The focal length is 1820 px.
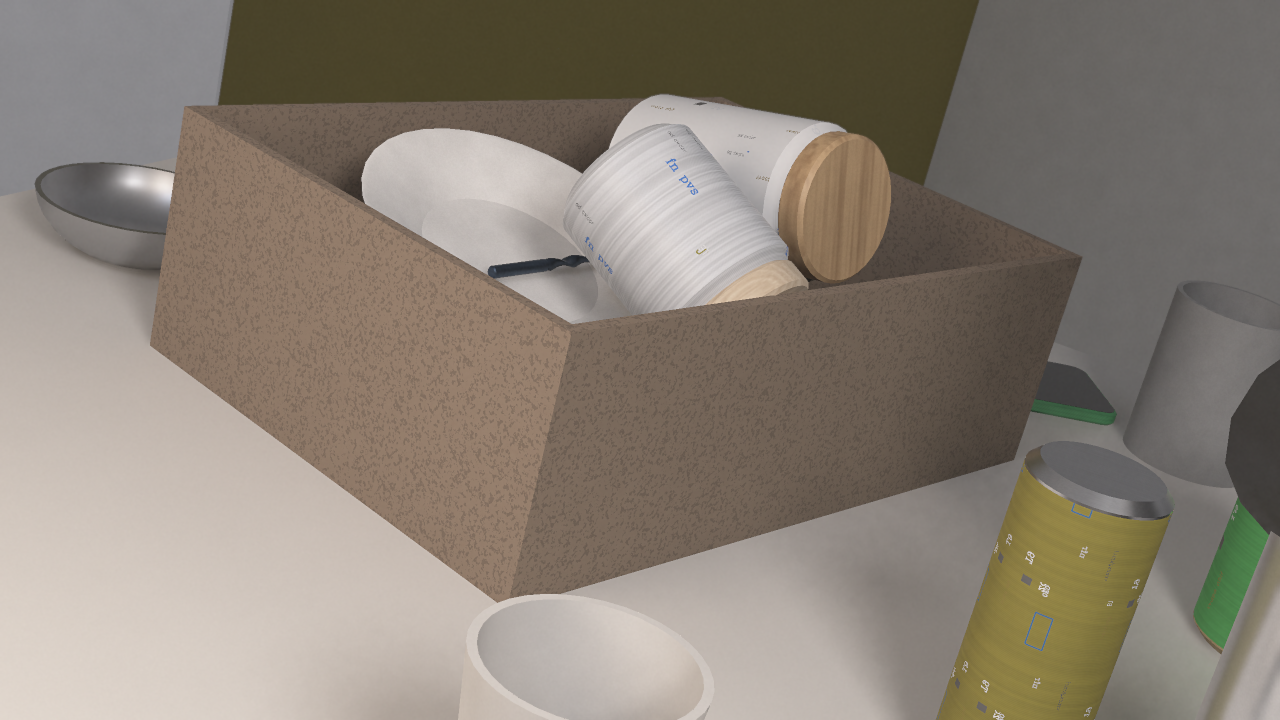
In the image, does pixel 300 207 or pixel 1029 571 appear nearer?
pixel 1029 571

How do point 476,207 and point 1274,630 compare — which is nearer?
point 1274,630

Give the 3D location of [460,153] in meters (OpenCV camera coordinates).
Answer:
(-0.088, -0.101, 0.891)

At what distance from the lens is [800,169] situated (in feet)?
2.760

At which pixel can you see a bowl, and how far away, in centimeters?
(110, 204), 100.2 centimeters

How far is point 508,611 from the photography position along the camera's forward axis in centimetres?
52.3

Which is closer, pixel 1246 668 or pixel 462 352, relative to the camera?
pixel 1246 668

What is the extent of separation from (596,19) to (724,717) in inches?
118.94

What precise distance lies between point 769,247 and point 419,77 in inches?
108.17

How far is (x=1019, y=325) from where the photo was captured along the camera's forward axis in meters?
0.933

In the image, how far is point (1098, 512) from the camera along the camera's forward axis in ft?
1.999

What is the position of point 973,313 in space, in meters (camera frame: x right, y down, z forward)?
(0.164, -0.023, 0.893)

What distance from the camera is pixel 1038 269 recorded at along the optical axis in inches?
36.32

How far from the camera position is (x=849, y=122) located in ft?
13.271

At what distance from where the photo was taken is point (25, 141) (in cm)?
214.5

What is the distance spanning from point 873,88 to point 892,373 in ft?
10.698

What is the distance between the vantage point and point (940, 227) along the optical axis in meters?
1.002

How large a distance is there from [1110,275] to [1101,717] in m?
3.146
